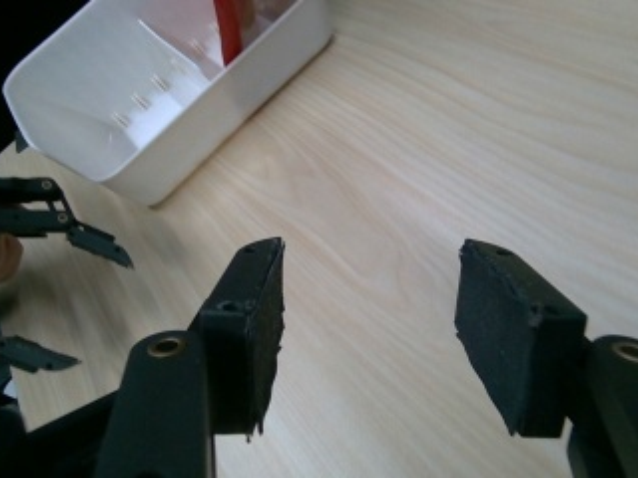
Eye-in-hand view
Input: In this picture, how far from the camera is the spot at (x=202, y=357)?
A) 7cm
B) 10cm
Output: A
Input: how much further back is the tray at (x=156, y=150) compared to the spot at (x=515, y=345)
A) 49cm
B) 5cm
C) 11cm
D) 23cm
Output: D
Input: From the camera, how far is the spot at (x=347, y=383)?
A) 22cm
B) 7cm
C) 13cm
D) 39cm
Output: A
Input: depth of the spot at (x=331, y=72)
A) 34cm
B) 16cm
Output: A
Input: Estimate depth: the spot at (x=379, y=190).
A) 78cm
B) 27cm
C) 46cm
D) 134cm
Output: B
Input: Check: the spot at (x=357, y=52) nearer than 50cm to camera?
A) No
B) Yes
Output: B
